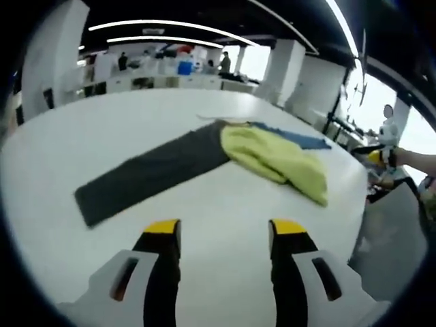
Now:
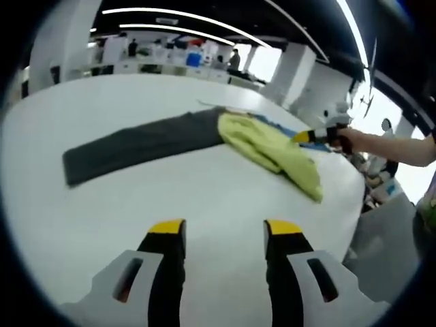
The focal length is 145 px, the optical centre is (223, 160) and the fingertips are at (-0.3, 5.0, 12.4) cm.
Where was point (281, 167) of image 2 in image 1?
[286, 177]
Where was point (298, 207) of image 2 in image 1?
[304, 214]
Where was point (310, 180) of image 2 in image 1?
[316, 185]
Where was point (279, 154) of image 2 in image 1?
[284, 163]
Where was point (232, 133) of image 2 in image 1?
[236, 148]
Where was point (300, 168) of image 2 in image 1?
[305, 175]
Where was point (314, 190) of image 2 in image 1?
[320, 195]
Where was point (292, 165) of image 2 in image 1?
[297, 173]
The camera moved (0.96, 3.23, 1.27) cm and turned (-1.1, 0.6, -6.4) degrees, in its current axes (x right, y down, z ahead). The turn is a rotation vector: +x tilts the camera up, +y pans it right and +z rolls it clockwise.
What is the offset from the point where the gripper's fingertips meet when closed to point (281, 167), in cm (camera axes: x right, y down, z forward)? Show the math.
In image 1: (286, 177)
Lens distortion: too large to triangulate
Depth ≈ 27.8 cm
Right of the camera ≈ 11.7 cm
Down from the camera ≈ 1.3 cm
Offset = (right, down, depth) - fingertips = (11.7, 1.3, 27.8) - (-0.3, 5.0, 12.4) = (12.0, -3.7, 15.4) cm
If I closed now, would that point be between the fingertips? no
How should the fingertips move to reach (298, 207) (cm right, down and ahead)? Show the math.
In image 1: (304, 214)
Lens distortion: too large to triangulate
Depth ≈ 22.0 cm
Right of the camera ≈ 13.0 cm
Down from the camera ≈ 8.2 cm
Offset = (right, down, depth) - fingertips = (13.0, 8.2, 22.0) - (-0.3, 5.0, 12.4) = (13.3, 3.2, 9.6) cm
If I closed now, would that point be between the fingertips? no
